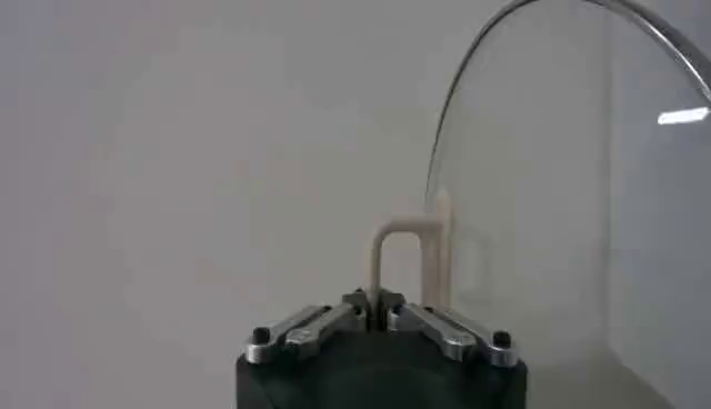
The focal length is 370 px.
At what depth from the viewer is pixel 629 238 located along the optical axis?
0.488 meters

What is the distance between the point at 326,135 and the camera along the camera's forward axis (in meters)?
0.547

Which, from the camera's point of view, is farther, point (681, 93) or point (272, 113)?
point (272, 113)

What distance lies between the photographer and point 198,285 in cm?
60.1

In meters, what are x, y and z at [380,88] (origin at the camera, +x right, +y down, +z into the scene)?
(0.040, -0.169, 0.530)

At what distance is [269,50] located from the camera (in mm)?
533

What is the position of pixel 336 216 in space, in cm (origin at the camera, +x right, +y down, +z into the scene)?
(-2.6, 1.7, 56.5)

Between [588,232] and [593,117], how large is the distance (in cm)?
16.6

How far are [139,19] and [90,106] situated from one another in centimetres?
15.5

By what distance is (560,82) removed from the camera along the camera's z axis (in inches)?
20.32

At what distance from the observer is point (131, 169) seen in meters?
0.579

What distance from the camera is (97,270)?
61.3 cm

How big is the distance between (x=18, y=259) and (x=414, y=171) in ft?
2.237

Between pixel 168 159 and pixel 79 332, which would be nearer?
pixel 168 159

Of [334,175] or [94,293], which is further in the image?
[94,293]

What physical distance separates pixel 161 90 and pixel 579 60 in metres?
0.608

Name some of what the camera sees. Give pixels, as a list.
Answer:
- clear cover (546,178)

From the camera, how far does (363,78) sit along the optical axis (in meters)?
0.530
